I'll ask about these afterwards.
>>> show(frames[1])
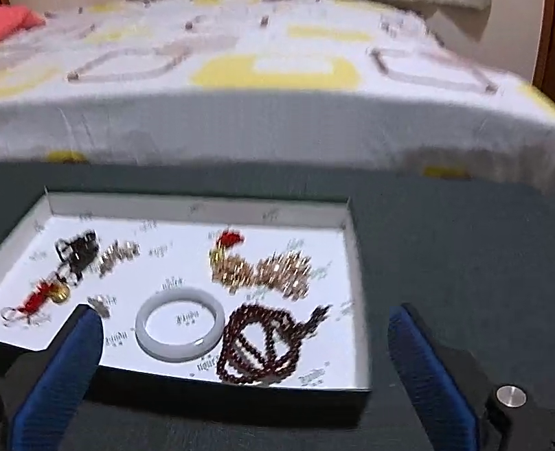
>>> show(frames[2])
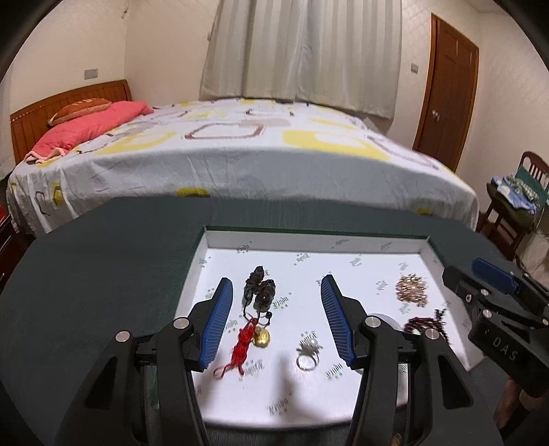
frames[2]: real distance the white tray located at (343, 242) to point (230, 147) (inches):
11.9
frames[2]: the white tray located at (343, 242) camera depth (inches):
10.6
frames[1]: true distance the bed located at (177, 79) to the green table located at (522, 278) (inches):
21.7
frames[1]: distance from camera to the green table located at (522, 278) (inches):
14.5
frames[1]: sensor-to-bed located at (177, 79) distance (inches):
24.6
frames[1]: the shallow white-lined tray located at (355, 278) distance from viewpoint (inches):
13.5
